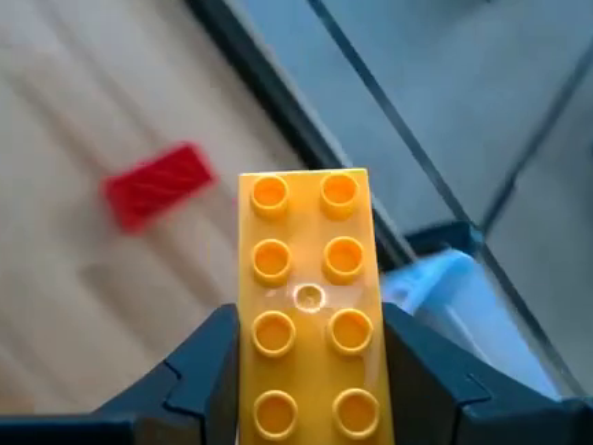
Query: How much jaw opening does the red block seen at [142, 191] require? No need to be exact.
Result: 31 millimetres
Query: Which one is more in the foreground, the red block seen at [142, 191] or the yellow block seen at [313, 372]?
Result: the yellow block
Query: From the yellow block seen at [313, 372], how far is the red block seen at [142, 191]? No need to be exact.
Result: 197 millimetres
Query: How long is the red block seen at [142, 191], measured along its longest visible side? No need to be exact.
Result: 66 millimetres
